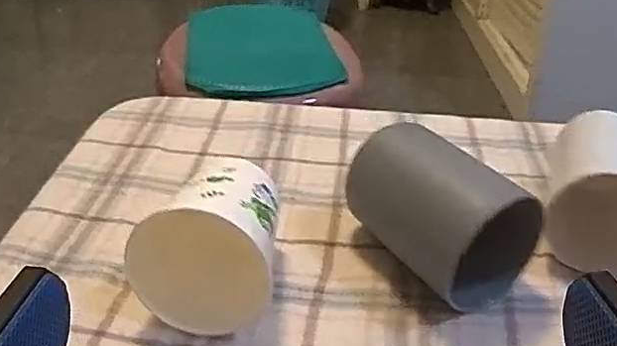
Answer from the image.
Operator: Scanning the picture right to left like Arabic text, which would you reach first, the white printed cup at column 200, row 262 or the grey cylindrical cup at column 437, row 208?
Robot: the grey cylindrical cup
Operator: One statement says the grey cylindrical cup at column 437, row 208 is right of the image centre; another says it is left. Which should be accepted, the first or the second?
Robot: the first
